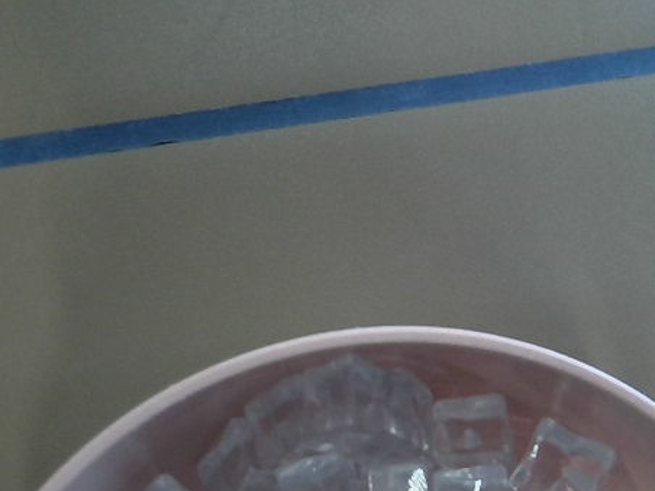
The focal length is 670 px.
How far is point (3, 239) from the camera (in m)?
0.235
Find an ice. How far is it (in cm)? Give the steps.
Position in the image: (473, 436)
Opposite edges: (434, 432), (511, 429)
Span in the image = √((511 − 434)² + (432 − 429)²) = 77 px
True span ≈ 2.3 cm
Depth = focal length × true span ÷ span in the image = 670 × 2.3 ÷ 77 = 20.0 cm
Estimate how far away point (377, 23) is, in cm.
24.5
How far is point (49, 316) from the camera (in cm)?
23.6
